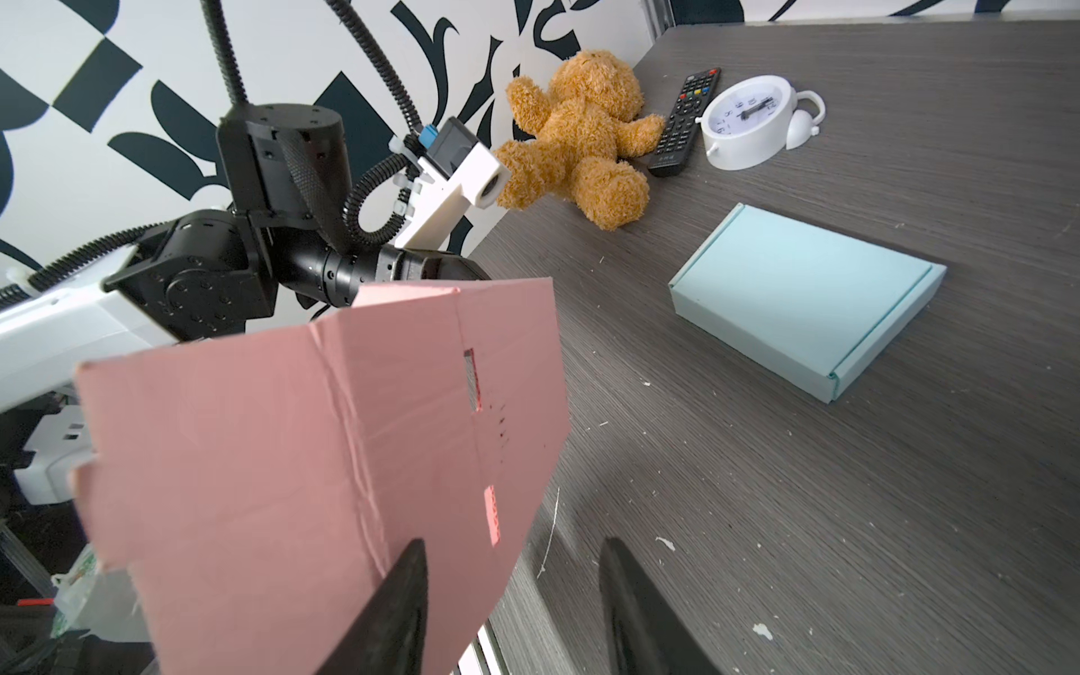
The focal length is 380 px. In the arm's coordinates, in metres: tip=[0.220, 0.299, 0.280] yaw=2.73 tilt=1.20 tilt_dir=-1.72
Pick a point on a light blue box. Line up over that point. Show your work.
Light blue box: pixel (800, 293)
Spot straight below the gripper: (716, 612)
Offset right in the image ≈ 0.129 m
Offset up in the image ≈ 0.189 m
Image right, in the arm's axes = (cos(yaw), sin(yaw)) = (cos(2.73), sin(2.73)) = (-0.916, 0.400)
Image up, in the arm's axes = (-sin(yaw), cos(yaw)) = (-0.400, -0.916)
Move = offset right * image right + offset up * image up = 0.129 * (-0.916, 0.400) + 0.189 * (-0.400, -0.916) = (-0.194, -0.122) m
Goal = tip + move = (0.220, 0.299) + (-0.194, -0.122) = (0.026, 0.177) m
Length of the move = sqrt((-0.194)^2 + (-0.122)^2) = 0.229 m
Lined up before moving (within 0.02 m)? 0.229 >= 0.02, so no
